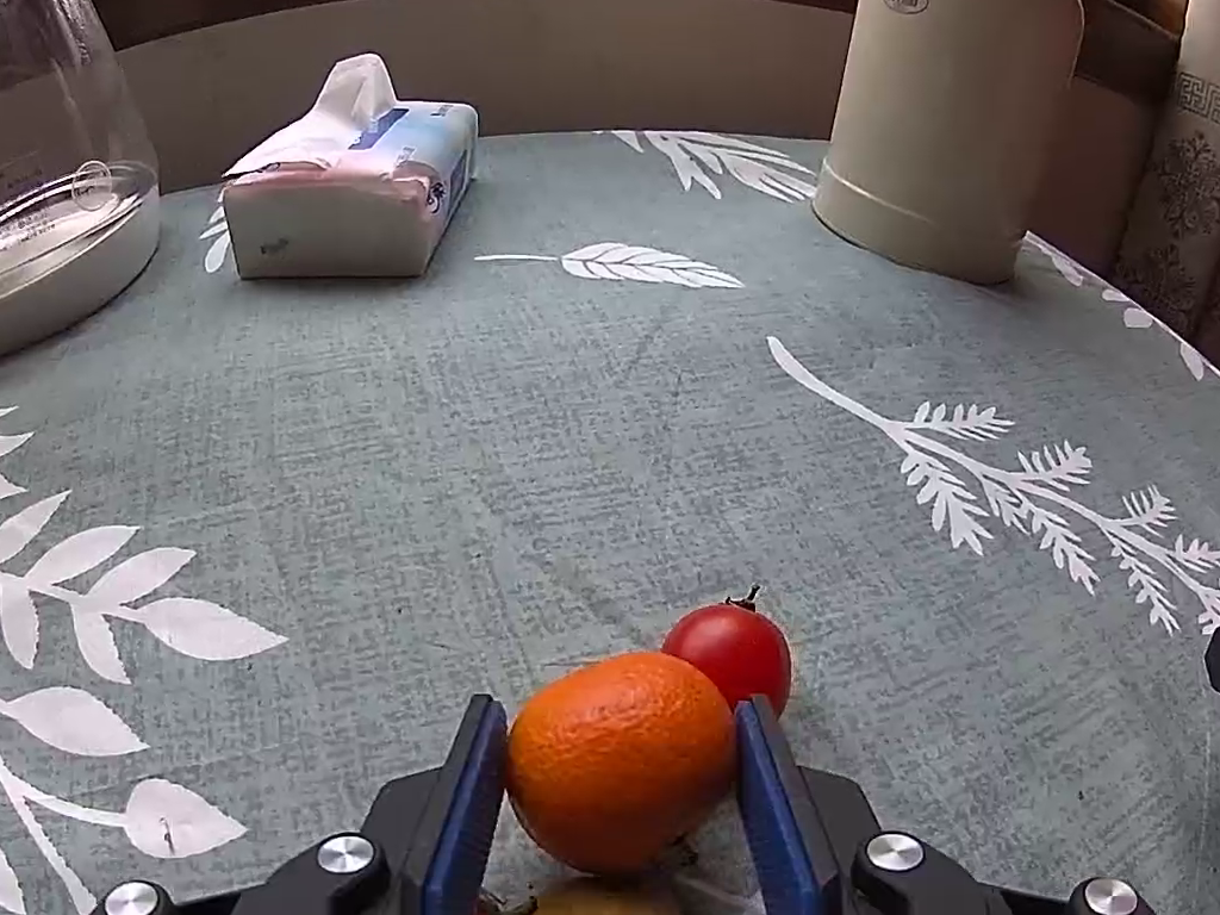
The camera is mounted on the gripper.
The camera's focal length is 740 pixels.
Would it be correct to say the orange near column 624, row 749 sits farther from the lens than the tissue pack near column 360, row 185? no
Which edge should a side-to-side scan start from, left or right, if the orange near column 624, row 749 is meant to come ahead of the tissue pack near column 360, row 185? right
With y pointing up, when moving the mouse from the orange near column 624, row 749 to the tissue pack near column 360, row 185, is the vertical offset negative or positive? positive
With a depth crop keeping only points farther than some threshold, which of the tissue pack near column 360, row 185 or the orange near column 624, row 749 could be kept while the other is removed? the tissue pack
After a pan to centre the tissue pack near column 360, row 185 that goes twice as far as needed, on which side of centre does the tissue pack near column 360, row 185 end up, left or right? right
